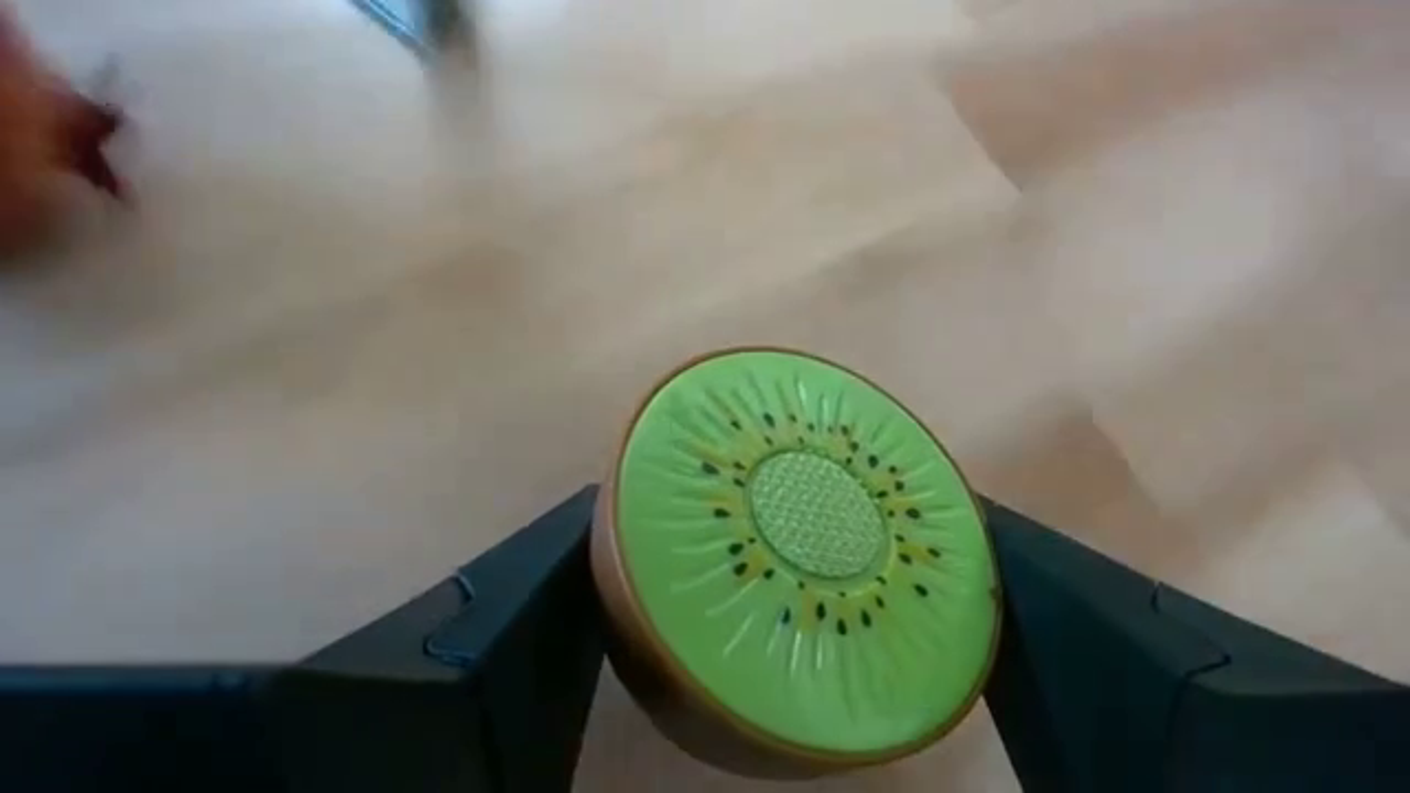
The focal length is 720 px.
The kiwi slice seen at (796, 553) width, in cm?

5

